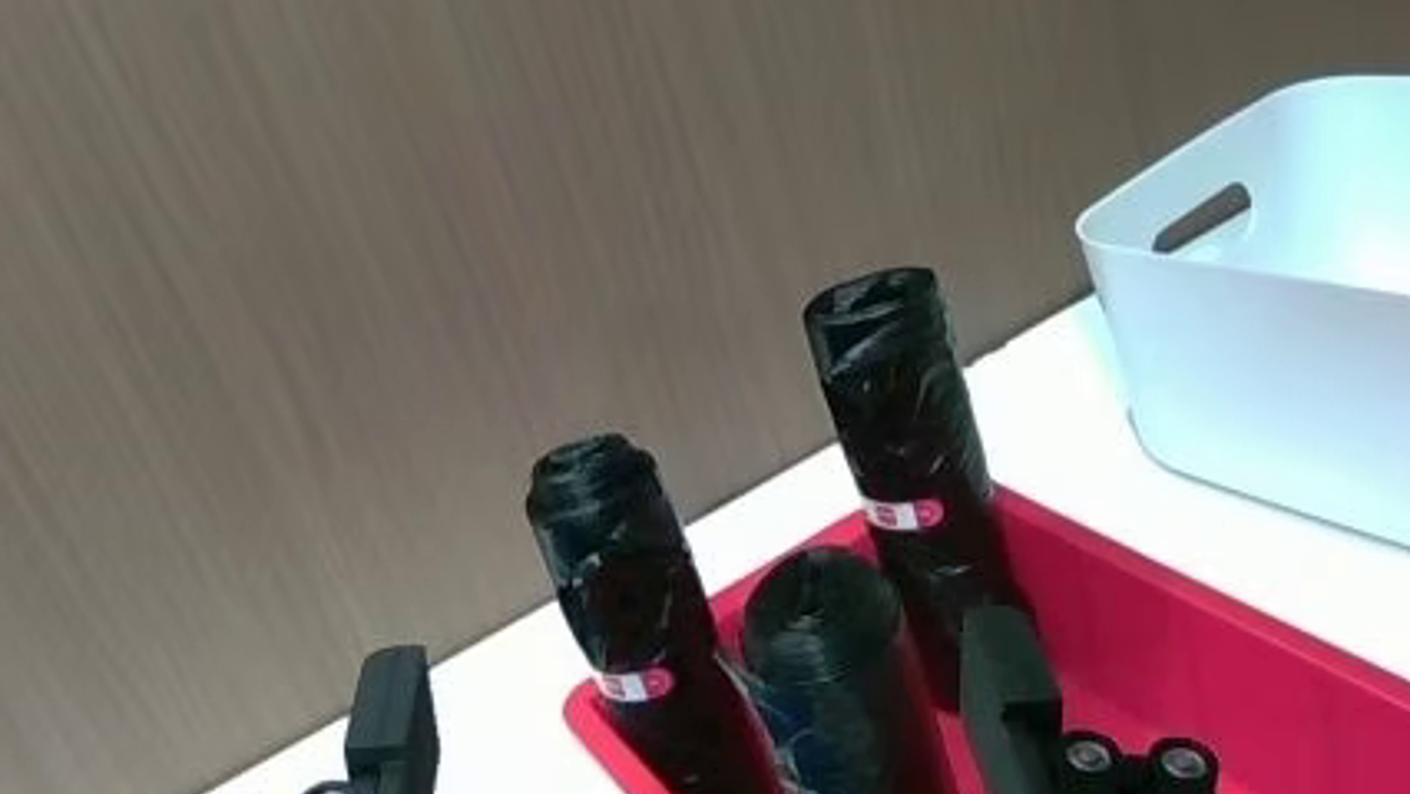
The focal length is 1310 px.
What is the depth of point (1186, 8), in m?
0.739
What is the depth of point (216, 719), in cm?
56.0
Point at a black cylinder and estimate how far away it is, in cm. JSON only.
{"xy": [607, 524], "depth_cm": 38.3}
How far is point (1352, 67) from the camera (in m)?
0.812
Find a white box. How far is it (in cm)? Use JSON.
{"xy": [1335, 358], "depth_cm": 46.5}
